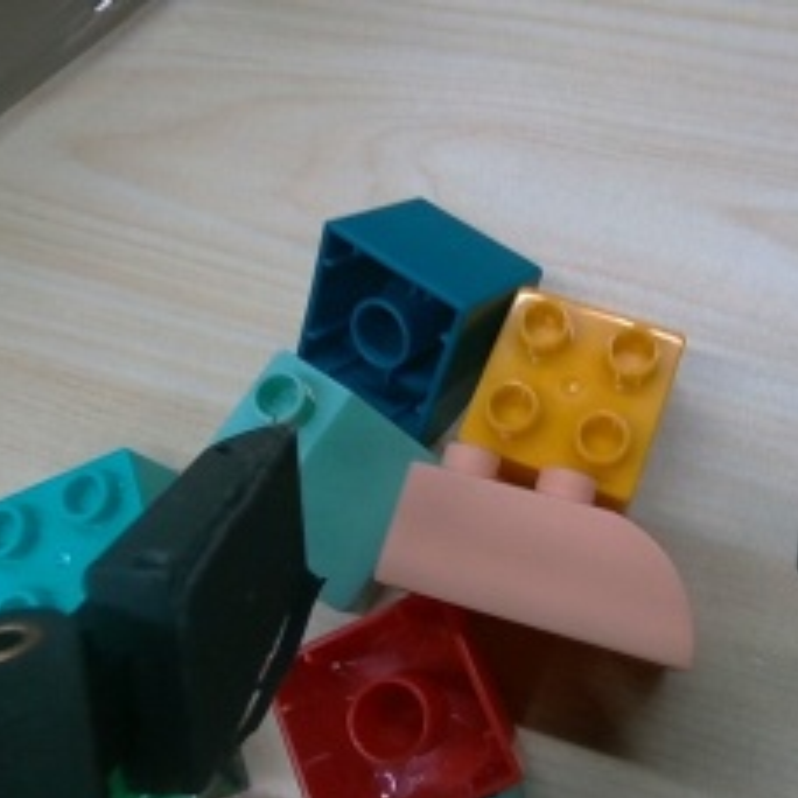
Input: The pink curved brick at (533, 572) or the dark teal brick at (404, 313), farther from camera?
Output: Looks like the dark teal brick.
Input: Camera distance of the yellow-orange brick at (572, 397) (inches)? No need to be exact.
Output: The yellow-orange brick at (572, 397) sits about 5 in away.
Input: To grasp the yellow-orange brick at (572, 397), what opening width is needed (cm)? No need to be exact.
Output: Just about 3 cm.
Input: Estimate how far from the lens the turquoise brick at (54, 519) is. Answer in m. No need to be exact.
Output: Looks like 0.14 m.
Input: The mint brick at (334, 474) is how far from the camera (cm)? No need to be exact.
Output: 13 cm from the camera.
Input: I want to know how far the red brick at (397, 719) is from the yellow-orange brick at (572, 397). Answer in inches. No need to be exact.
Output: My estimate is 2 in.
